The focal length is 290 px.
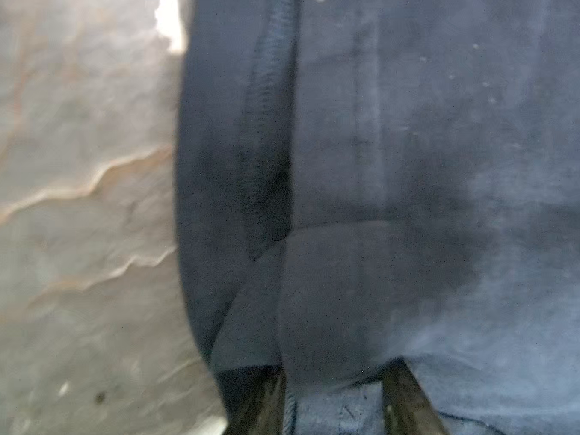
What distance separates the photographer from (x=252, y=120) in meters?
0.076

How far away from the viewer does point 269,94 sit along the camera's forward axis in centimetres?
7.4

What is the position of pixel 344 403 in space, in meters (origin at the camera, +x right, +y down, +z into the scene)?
(0.017, 0.054, 0.088)

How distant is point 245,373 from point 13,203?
0.066 m

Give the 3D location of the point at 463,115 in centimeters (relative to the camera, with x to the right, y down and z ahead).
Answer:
(4.5, -2.5, 6.8)

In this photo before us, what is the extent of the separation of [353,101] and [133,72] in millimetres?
52

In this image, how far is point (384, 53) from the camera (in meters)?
0.068

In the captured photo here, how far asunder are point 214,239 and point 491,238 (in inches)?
2.91

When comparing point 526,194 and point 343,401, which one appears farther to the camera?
point 343,401

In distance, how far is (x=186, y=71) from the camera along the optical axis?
7.5 cm

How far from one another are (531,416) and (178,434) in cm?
11.9

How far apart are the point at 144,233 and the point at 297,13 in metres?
0.064

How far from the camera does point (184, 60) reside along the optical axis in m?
0.075

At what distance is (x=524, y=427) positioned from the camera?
93 millimetres

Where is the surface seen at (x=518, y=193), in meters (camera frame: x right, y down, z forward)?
(0.060, -0.006, 0.067)

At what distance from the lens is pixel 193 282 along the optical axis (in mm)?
84

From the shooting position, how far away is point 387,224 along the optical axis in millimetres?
75

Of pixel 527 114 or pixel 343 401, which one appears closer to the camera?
pixel 527 114

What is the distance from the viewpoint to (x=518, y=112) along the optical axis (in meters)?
0.067

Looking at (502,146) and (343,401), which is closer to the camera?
(502,146)

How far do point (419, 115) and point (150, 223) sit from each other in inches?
2.92
